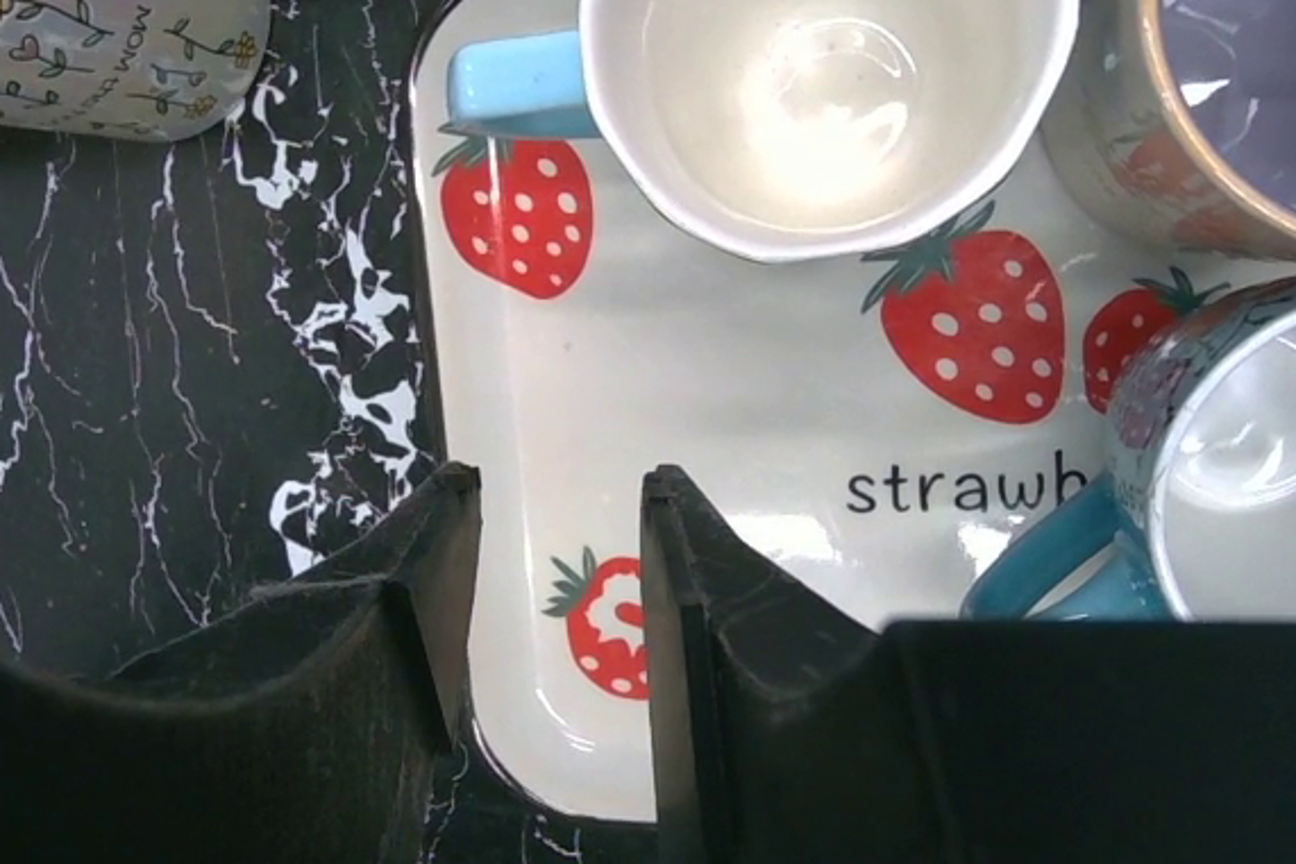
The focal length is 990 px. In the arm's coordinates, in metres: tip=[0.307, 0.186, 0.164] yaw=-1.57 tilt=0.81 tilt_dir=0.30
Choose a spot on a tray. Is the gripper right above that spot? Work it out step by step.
Tray: pixel (641, 352)
Where the gripper would land: (721, 376)
Offset right in the image ≈ -0.024 m
Offset up in the image ≈ 0.006 m
Image right, in the arm's axes = (cos(yaw), sin(yaw)) = (cos(-1.57), sin(-1.57)) = (0.001, -1.000)
Image up, in the arm's axes = (-sin(yaw), cos(yaw)) = (1.000, 0.001)
Move = offset right × image right + offset up × image up = -0.024 × (0.001, -1.000) + 0.006 × (1.000, 0.001) = (0.006, 0.024) m
Goal = tip + move = (0.307, 0.186) + (0.006, 0.024) = (0.313, 0.210) m
Length of the move = √(0.006² + 0.024²) = 0.025 m
Lined up (within 0.02 m)? 0.025 ≥ 0.02, so no
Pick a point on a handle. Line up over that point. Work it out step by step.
Handle: pixel (520, 73)
Where the gripper would land: (721, 376)
Offset right in the image ≈ -0.021 m
Offset up in the image ≈ 0.069 m
Image right, in the arm's axes = (cos(yaw), sin(yaw)) = (cos(-1.57), sin(-1.57)) = (0.001, -1.000)
Image up, in the arm's axes = (-sin(yaw), cos(yaw)) = (1.000, 0.001)
Move = offset right × image right + offset up × image up = -0.021 × (0.001, -1.000) + 0.069 × (1.000, 0.001) = (0.069, 0.021) m
Goal = tip + move = (0.307, 0.186) + (0.069, 0.021) = (0.376, 0.207) m
Length of the move = √(0.069² + 0.021²) = 0.072 m
Lined up already (within 0.02 m)? 0.072 ≥ 0.02, so no
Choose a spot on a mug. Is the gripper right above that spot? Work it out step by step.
Mug: pixel (806, 62)
Where the gripper would land: (721, 376)
Offset right in the image ≈ 0.026 m
Offset up in the image ≈ 0.083 m
Image right, in the arm's axes = (cos(yaw), sin(yaw)) = (cos(-1.57), sin(-1.57)) = (0.001, -1.000)
Image up, in the arm's axes = (-sin(yaw), cos(yaw)) = (1.000, 0.001)
Move = offset right × image right + offset up × image up = 0.026 × (0.001, -1.000) + 0.083 × (1.000, 0.001) = (0.083, -0.026) m
Goal = tip + move = (0.307, 0.186) + (0.083, -0.026) = (0.390, 0.160) m
Length of the move = √(0.083² + (-0.026)²) = 0.087 m
Lined up (within 0.02 m)? 0.087 ≥ 0.02, so no
